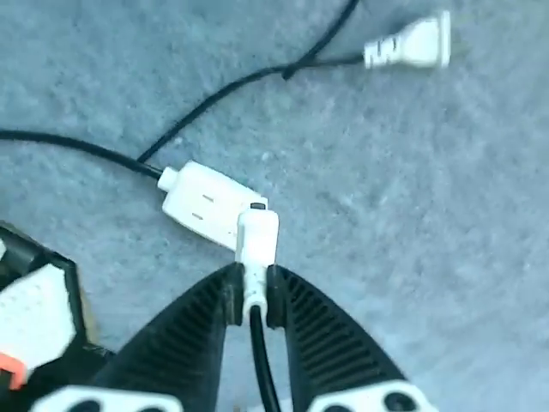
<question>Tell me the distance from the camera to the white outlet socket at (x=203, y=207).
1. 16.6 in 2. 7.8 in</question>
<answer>2</answer>
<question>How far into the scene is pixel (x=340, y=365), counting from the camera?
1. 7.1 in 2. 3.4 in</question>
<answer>2</answer>
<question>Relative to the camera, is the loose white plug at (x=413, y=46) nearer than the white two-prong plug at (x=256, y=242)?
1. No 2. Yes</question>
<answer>1</answer>
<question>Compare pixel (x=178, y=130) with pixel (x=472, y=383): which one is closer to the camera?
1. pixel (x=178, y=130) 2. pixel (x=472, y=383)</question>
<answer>1</answer>
